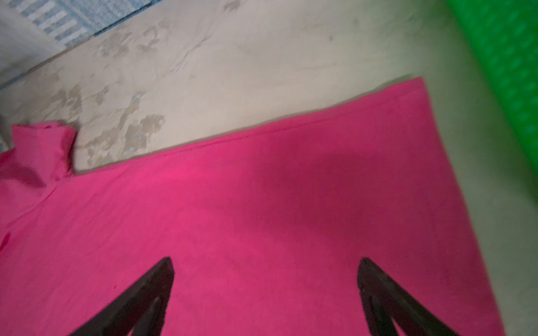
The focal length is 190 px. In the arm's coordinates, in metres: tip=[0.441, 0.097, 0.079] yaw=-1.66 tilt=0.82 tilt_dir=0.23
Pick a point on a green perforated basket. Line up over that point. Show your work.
Green perforated basket: at (490, 32)
Going straight down, the gripper lands at: (287, 257)
Error right in the picture: about 0.137 m
Error up in the picture: about 0.126 m
Picture right, in the arm's axes = (cos(yaw), sin(yaw)) = (cos(-1.66), sin(-1.66)) = (-0.089, -0.996)
Picture up, in the arm's axes = (-sin(yaw), cos(yaw)) = (0.996, -0.089)
Move = error right * picture right + error up * picture up = 0.137 * (-0.089, -0.996) + 0.126 * (0.996, -0.089) = (0.113, -0.148) m
Goal = tip + move = (0.441, 0.097) + (0.113, -0.148) = (0.554, -0.051) m
Distance to move = sqrt(0.113^2 + (-0.148)^2) = 0.186 m
Already lined up (within 0.02 m)? 0.186 >= 0.02, so no
